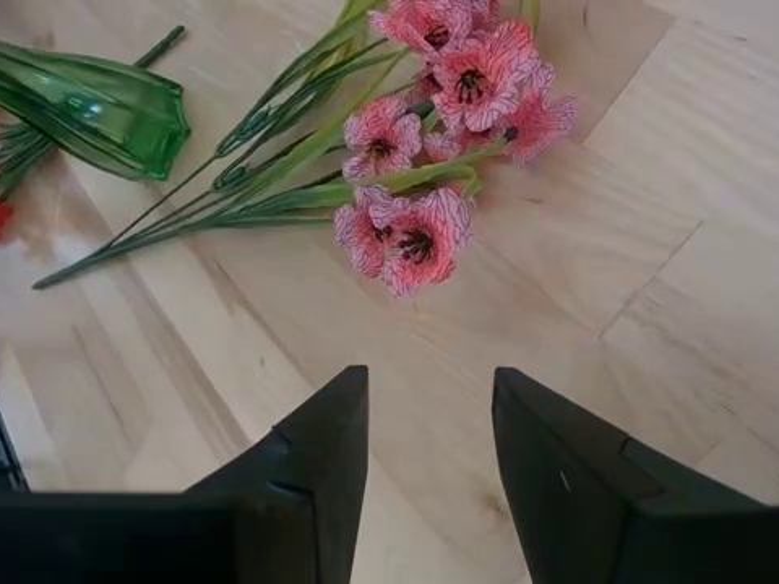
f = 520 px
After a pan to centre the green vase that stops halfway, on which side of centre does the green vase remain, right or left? left
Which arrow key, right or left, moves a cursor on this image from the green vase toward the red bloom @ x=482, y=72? right
